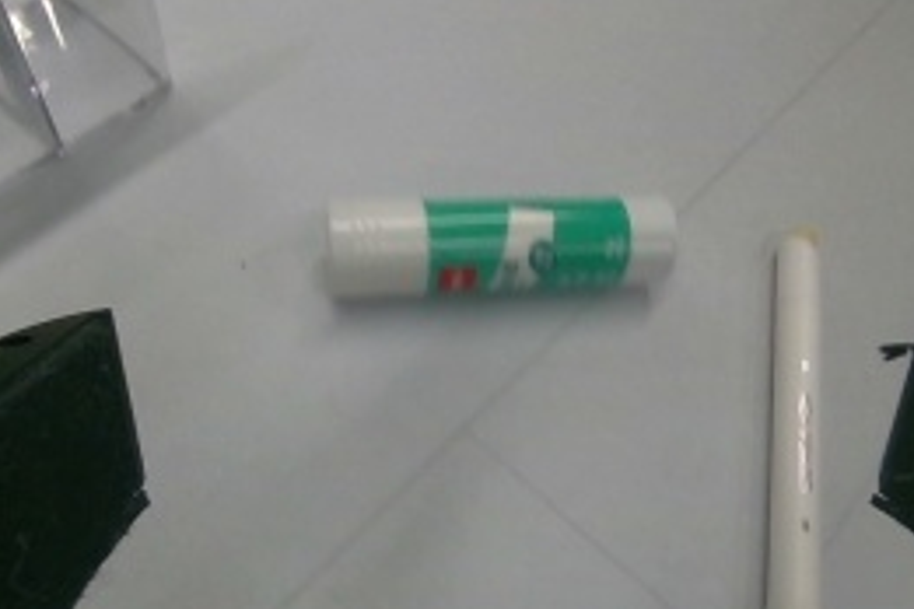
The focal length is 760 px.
How long is the green-and-white glue stick in reality?
(1) 6.2 cm
(2) 14.3 cm
(3) 9.4 cm
Answer: 3
Judging by the image, how wide do you think the green-and-white glue stick is?
(1) 4.8 cm
(2) 2.4 cm
Answer: 2
